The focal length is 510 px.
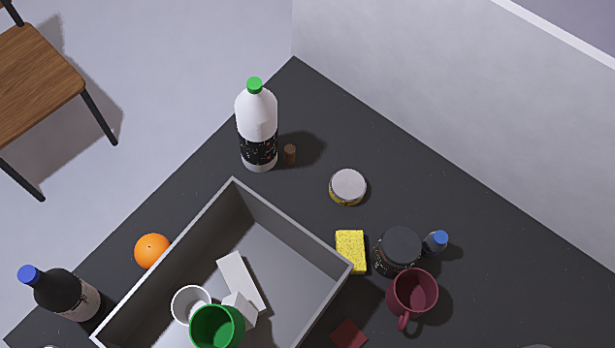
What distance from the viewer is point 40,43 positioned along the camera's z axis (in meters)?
1.847

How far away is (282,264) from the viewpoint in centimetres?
113.4

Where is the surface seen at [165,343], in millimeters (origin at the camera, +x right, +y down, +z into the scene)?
(-297, 354, 1050)

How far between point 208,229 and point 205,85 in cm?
139.8

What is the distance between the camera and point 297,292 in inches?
43.73

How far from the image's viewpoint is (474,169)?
122.3 centimetres

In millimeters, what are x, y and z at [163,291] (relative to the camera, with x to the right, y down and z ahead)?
(-306, 249, 1068)

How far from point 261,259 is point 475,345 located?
48.1 cm

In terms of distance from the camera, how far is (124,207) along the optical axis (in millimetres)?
2080

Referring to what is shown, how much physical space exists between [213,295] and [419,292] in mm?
443

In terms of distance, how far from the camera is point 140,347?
1.044 metres

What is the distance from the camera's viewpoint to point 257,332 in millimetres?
1071

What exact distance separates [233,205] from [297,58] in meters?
0.468

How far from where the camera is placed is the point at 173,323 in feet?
3.503
